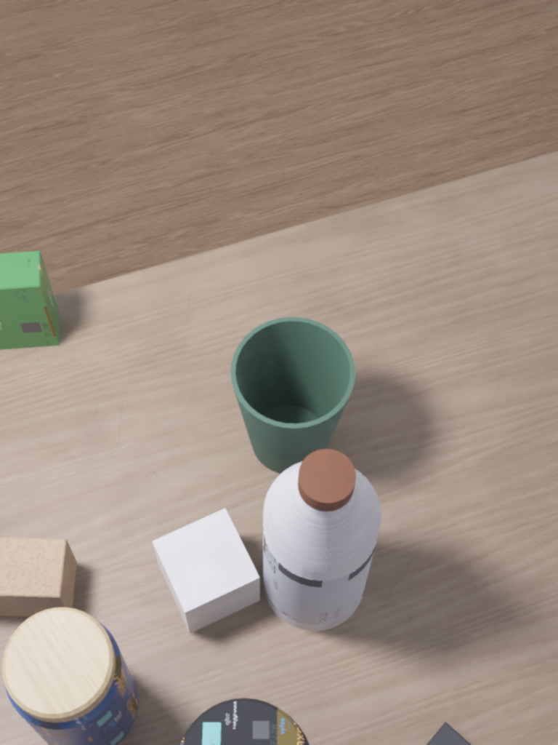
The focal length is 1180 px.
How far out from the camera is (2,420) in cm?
82.6

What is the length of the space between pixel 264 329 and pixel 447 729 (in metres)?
0.271

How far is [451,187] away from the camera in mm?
920

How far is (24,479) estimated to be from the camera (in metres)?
0.806

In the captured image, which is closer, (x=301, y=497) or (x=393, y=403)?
(x=301, y=497)

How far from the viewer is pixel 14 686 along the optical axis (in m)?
0.624

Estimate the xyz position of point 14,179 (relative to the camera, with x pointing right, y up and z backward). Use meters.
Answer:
(-0.433, 0.316, -1.937)

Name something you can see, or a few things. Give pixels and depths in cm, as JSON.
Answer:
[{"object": "bottle", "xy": [319, 540], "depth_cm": 63.5}, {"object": "cup", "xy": [291, 388], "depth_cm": 81.1}]

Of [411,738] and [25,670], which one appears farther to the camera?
[411,738]

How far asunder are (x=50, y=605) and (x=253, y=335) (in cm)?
21.1

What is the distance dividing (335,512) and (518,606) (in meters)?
0.208

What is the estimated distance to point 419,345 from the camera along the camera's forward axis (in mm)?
856

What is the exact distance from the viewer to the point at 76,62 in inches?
80.70

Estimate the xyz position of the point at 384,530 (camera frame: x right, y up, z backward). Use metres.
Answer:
(0.071, -0.106, -0.793)

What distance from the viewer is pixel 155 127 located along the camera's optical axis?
6.521ft

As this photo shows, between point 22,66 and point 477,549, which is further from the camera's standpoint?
point 22,66

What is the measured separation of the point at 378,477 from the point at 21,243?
47.45 inches

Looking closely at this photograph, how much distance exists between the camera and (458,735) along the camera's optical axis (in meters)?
0.721
